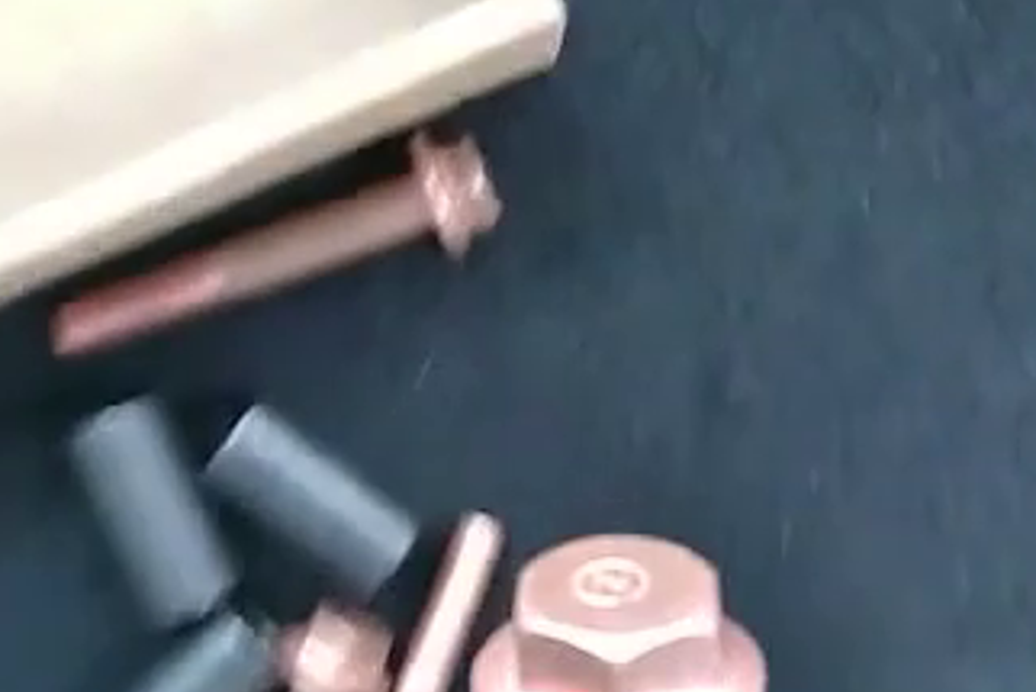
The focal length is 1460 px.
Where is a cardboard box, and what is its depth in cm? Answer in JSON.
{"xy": [56, 20], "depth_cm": 23.4}
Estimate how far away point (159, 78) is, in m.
0.24
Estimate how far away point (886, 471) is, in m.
0.27
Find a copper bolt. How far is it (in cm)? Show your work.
Location: (442, 197)
Edge pixels: (138, 337), (487, 172)
Size in pixels = √((487 − 138)² + (337 − 172)²) = 386 px
Actual size ≈ 6.5 cm
Depth = focal length × actual size ÷ size in pixels = 1460 × 6.5 ÷ 386 = 24.6 cm
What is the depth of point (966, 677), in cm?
27.7
